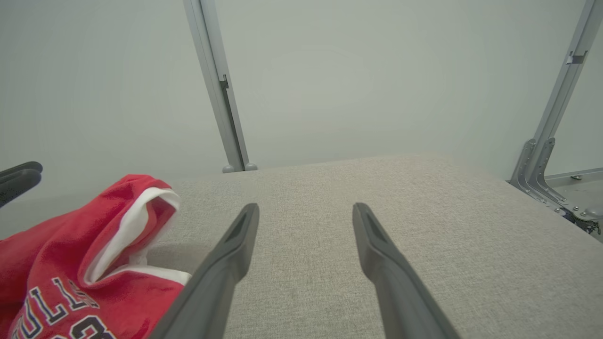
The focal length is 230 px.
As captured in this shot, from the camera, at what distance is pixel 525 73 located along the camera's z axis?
652mm

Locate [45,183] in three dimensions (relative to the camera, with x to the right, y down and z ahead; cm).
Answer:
(-83.9, -1.5, 73.5)

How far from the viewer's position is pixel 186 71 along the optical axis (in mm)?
610

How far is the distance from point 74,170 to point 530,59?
1423mm

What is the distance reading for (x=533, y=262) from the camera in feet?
0.672

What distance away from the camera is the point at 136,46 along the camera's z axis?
57.0cm

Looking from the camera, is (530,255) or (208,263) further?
(530,255)

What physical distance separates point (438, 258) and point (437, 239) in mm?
26

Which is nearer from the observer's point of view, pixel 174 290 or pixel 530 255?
pixel 174 290

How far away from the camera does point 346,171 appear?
0.396m

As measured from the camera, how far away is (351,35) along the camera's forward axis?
590 mm

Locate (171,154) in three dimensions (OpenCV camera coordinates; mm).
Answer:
(-404, -107, 725)

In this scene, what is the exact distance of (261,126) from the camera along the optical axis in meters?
0.702

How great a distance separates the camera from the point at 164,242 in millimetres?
259

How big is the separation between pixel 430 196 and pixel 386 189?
0.185ft

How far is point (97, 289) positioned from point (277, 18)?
641 mm

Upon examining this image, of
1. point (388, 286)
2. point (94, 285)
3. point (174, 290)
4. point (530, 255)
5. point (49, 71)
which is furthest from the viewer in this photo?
point (49, 71)

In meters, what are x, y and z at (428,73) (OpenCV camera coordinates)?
(0.359, -0.324, 0.645)

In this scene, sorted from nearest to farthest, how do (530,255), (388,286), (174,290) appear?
(388,286) < (174,290) < (530,255)

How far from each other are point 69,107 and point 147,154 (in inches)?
9.03

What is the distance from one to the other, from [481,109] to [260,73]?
2.213 ft

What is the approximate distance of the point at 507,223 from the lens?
25.1cm

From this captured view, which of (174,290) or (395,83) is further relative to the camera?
(395,83)
